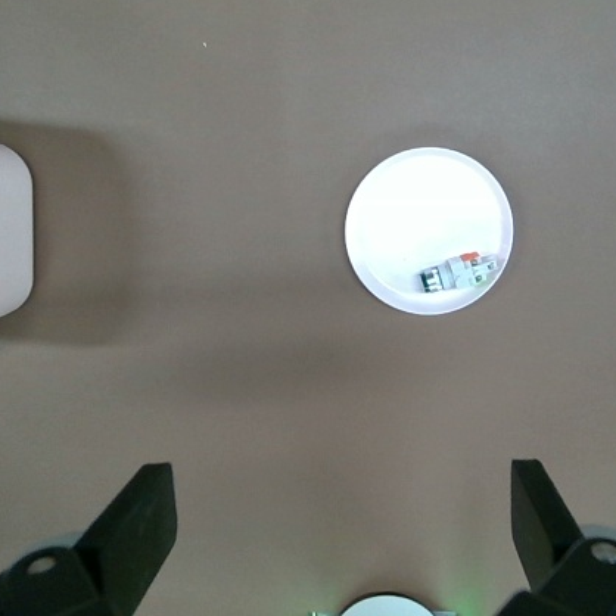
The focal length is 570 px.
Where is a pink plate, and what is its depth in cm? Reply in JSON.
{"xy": [407, 211], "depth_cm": 63.9}
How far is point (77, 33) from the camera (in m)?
0.622
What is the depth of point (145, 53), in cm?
62.4
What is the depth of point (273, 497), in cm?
70.3
